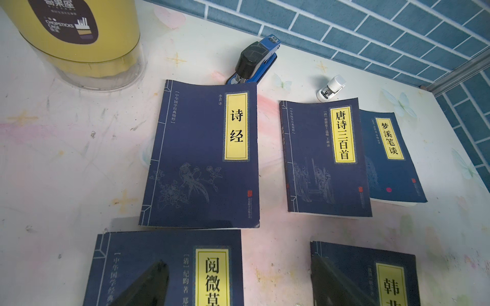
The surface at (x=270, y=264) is zero centimetres above the table.
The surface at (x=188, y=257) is four centimetres above the table.
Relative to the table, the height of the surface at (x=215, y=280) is four centimetres.
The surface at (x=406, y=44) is six centimetres above the table.
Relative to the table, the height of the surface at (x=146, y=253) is two centimetres.
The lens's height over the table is twenty-one centimetres.
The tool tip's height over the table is eleven centimetres.
